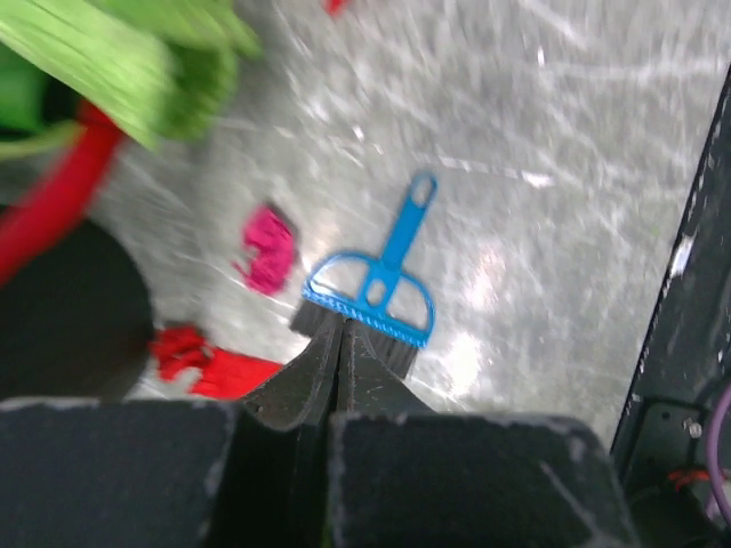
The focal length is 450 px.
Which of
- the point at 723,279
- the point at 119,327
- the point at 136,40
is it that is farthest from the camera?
the point at 723,279

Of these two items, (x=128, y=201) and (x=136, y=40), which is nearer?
(x=136, y=40)

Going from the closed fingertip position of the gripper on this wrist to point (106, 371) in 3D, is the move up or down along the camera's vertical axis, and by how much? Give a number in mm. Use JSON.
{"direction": "down", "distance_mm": 47}

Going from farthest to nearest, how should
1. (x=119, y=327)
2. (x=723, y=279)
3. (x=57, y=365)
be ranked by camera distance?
(x=723, y=279) > (x=119, y=327) > (x=57, y=365)

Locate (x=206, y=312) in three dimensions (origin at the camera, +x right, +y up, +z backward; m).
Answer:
(-0.130, -0.029, -0.367)

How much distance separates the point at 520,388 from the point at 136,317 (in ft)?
1.02

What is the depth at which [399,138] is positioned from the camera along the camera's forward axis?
1.104ft

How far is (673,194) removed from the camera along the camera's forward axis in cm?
33.6

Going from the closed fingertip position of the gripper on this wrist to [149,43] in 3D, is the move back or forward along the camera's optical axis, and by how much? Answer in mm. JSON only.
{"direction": "forward", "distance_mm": 37}

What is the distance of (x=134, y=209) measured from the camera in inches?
13.93

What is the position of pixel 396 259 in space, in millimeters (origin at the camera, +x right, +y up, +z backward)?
(26, 13, -351)

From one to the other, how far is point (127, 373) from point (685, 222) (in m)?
0.44

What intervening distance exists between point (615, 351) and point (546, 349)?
55 mm

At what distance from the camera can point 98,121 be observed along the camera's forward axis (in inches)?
9.13

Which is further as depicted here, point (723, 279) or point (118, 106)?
point (723, 279)

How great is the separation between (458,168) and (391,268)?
0.302 feet

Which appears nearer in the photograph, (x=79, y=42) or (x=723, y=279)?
(x=79, y=42)

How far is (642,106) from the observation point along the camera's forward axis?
0.33 m

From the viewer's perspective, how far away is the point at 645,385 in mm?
363

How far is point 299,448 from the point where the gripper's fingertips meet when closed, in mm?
96

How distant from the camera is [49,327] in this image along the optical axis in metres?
0.25

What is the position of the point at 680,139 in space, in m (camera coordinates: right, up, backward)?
(0.235, 0.102, -0.328)

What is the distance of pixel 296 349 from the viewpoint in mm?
370

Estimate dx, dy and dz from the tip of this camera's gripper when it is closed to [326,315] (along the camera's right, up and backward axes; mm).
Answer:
(-25, -14, -213)

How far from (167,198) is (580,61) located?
32.8 centimetres

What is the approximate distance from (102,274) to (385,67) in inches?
9.88

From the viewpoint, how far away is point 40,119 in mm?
241
